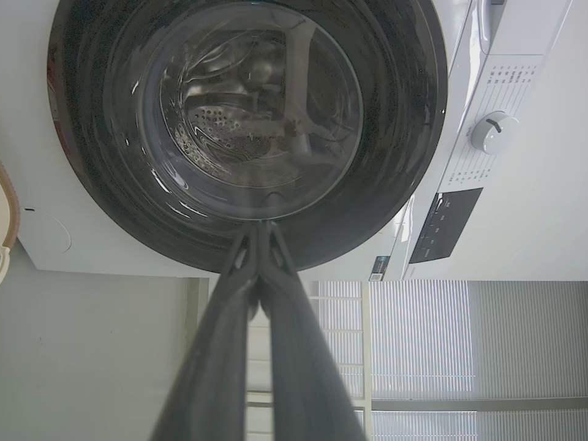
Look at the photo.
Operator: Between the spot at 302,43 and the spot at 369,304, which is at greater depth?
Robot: the spot at 369,304
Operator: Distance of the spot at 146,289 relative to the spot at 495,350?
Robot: about 1.75 m
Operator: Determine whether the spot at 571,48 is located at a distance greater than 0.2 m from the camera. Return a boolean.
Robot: true
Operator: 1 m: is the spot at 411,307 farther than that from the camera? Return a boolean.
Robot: true
